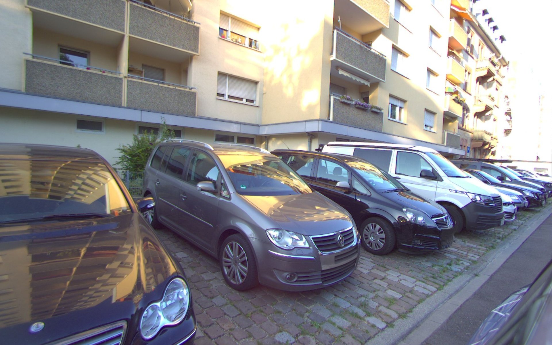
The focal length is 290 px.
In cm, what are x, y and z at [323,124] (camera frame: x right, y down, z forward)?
(202, -173, 1136)

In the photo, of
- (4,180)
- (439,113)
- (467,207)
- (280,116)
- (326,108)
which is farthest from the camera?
(439,113)

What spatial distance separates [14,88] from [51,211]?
9895mm

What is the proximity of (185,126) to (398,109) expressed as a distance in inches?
499

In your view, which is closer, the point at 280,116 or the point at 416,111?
the point at 280,116

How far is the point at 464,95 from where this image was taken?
82.9 ft

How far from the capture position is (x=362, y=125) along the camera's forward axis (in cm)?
1376

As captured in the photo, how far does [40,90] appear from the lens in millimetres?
9309

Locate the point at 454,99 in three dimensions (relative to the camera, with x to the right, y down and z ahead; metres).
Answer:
(14.14, -5.18, 22.15)

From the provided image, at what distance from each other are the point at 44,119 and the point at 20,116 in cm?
63

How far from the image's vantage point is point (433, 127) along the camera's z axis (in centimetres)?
2152

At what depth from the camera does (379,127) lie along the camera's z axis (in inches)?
588

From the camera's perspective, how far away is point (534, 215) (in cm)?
972

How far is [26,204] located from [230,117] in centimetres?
1091

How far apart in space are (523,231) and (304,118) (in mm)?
8404

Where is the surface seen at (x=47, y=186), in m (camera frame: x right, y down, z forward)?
(-2.90, 0.22, 3.69)

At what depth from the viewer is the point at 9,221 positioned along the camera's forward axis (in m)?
3.45

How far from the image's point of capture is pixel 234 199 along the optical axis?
11.3ft

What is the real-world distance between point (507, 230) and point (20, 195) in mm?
9808

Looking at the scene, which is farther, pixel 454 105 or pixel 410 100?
pixel 454 105

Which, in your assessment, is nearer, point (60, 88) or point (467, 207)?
point (467, 207)

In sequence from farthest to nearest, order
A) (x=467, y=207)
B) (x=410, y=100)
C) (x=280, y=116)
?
(x=410, y=100) → (x=280, y=116) → (x=467, y=207)

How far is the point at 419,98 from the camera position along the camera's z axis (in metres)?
18.8
